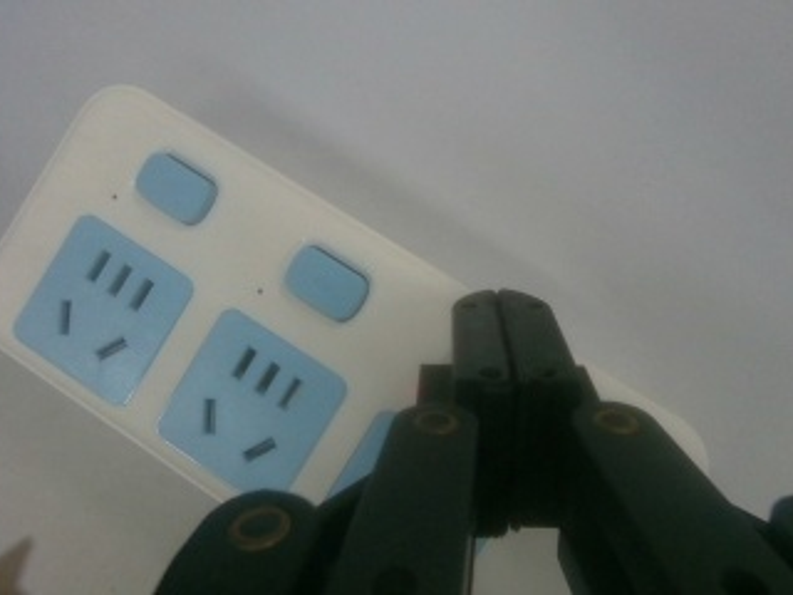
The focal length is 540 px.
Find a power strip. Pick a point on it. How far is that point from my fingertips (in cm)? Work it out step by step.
Where the fingertips would meet: at (490, 328), depth ~ 11.2 cm
Power strip: at (234, 323), depth ~ 12.1 cm
Forward = object depth - fingertip depth = 12.1 - 11.2 = 0.9 cm
Right of the fingertips ~ -5.7 cm
Down from the fingertips ~ -0.1 cm
Distance = sqrt(forward**2 + right**2 + down**2) = sqrt(0.9**2 + (-5.7)**2 + (-0.1)**2) = 5.8 cm
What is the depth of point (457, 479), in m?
0.06
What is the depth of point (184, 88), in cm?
15.4
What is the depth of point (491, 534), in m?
0.08
